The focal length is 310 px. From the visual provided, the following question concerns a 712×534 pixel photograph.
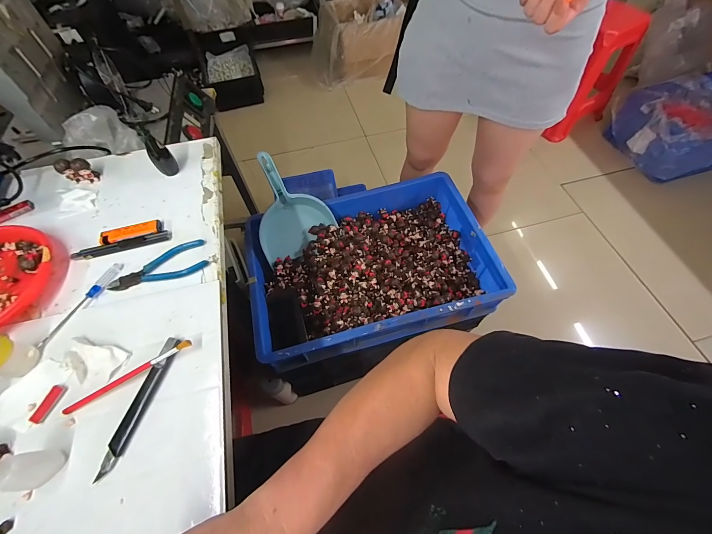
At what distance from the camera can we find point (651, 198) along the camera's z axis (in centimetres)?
143.9

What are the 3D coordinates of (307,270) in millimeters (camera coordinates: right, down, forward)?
(-124, 8, 798)

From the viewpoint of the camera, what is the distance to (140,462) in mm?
322

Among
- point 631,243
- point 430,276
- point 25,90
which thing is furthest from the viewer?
point 631,243

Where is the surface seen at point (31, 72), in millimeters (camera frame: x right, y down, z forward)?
(-535, -321, 514)

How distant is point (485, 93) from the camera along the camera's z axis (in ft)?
2.117

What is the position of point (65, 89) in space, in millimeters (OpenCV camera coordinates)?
(-549, -336, 590)

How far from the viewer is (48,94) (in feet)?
1.803

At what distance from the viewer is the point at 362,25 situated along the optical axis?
1668 millimetres

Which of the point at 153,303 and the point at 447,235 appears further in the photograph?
the point at 447,235

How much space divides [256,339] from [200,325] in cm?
30.8

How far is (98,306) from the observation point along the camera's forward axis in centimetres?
40.2

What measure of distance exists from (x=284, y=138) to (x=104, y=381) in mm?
1507

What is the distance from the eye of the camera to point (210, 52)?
5.848 ft

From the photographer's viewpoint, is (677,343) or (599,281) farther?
(599,281)

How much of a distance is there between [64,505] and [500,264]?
2.612 ft

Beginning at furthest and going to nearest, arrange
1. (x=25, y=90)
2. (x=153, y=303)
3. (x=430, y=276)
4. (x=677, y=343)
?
(x=677, y=343), (x=430, y=276), (x=25, y=90), (x=153, y=303)

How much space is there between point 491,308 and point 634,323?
3.014 ft

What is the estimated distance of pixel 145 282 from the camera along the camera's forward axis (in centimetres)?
42.1

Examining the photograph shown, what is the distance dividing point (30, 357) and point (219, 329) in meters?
0.213

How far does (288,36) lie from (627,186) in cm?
205.4

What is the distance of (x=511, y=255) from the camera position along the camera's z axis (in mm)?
1438

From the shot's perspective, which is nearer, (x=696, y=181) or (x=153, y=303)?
(x=153, y=303)
